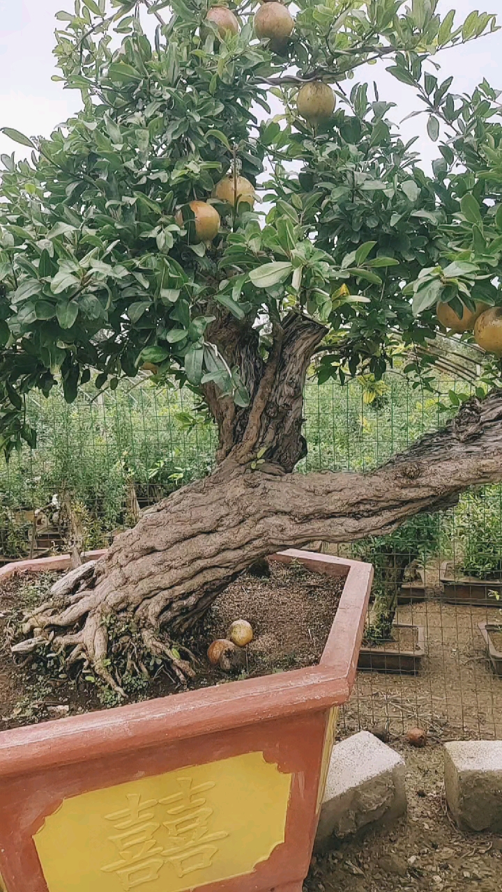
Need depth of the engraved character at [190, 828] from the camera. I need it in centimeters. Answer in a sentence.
The engraved character at [190, 828] appears at a camera distance of 193.1 cm.
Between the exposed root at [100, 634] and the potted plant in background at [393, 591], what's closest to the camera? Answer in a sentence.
Between the potted plant in background at [393, 591] and the exposed root at [100, 634], the nearer to the camera turns out to be the exposed root.
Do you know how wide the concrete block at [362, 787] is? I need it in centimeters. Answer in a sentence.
The span of the concrete block at [362, 787] from edge to edge is 23.9 cm.
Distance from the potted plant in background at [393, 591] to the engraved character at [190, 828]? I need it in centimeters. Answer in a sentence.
The distance from the engraved character at [190, 828] to the potted plant in background at [393, 591] is 231.3 cm.
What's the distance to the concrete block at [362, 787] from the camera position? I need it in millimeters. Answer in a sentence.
The concrete block at [362, 787] lies at roughly 2575 mm from the camera.
